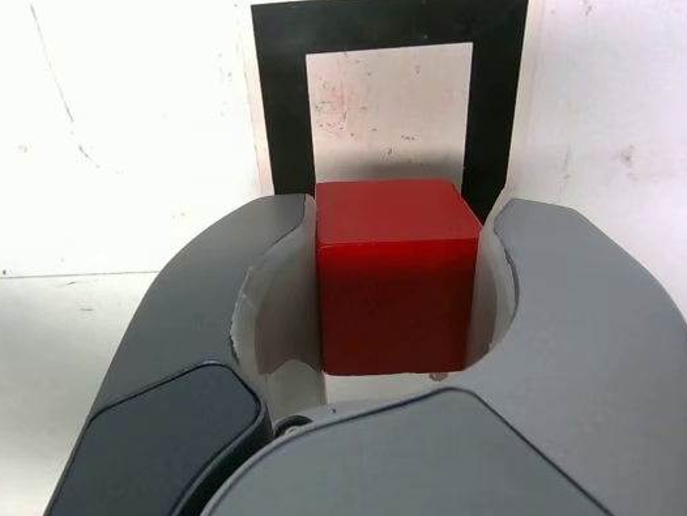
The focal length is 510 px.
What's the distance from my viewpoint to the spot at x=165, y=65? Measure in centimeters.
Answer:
18.7 centimeters
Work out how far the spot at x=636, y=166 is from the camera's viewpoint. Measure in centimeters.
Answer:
21.5 centimeters
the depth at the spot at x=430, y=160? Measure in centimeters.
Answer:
21.1 centimeters
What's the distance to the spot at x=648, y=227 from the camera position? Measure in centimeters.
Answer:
23.1 centimeters
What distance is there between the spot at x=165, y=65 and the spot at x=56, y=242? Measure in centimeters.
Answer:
10.0 centimeters
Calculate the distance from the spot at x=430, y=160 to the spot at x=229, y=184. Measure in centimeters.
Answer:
8.5 centimeters
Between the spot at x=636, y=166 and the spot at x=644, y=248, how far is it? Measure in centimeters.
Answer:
4.3 centimeters
